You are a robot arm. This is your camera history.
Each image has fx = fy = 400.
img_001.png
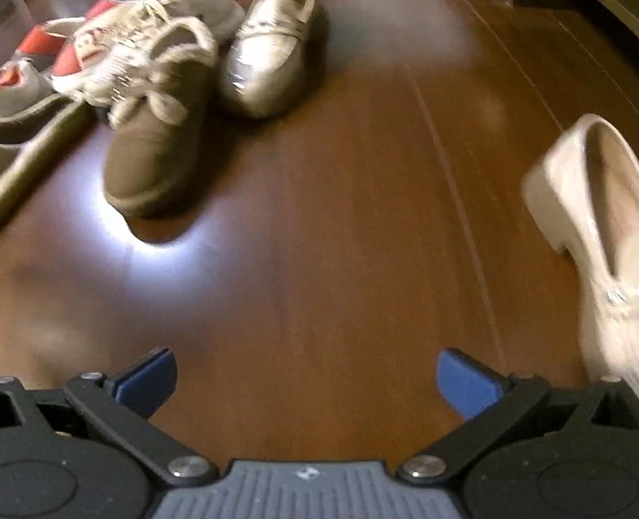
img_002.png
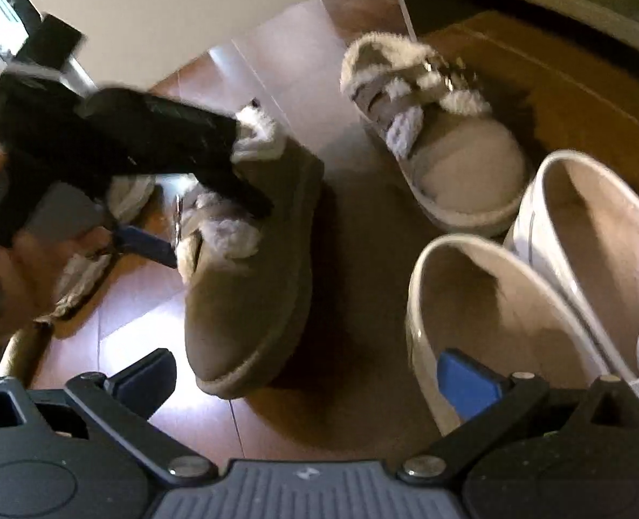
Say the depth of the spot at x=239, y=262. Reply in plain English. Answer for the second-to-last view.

It's about 31.8cm away.

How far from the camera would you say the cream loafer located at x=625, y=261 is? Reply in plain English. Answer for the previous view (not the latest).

20.3cm or so.

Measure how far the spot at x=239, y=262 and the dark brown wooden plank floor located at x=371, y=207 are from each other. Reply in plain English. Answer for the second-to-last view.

It's about 11.6cm.

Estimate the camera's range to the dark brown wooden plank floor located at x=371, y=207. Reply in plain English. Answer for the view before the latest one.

It's roughly 32.9cm from the lens.

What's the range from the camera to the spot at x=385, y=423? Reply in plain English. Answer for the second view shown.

It's about 23.6cm away.

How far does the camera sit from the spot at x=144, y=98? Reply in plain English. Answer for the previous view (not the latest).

It's about 33.7cm away.

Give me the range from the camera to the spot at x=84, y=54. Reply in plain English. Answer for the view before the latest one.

It's about 44.1cm away.

